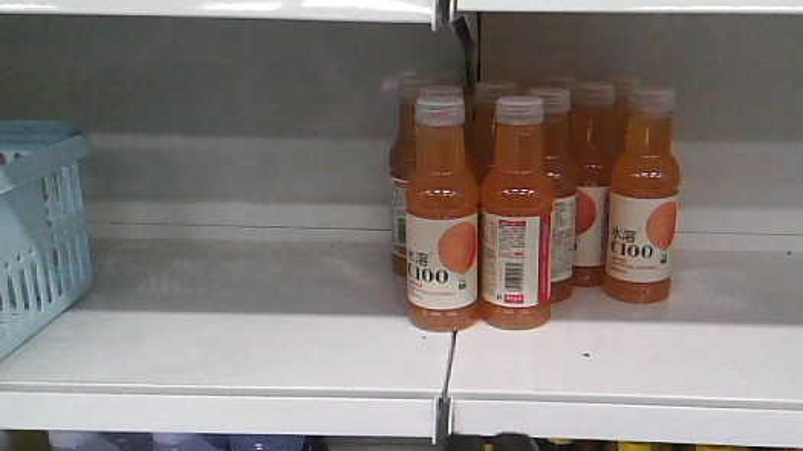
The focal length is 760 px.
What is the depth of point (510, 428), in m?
0.569
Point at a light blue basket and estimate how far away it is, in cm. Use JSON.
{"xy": [46, 262], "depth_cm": 64.7}
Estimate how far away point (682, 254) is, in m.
0.847
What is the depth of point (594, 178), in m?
0.717
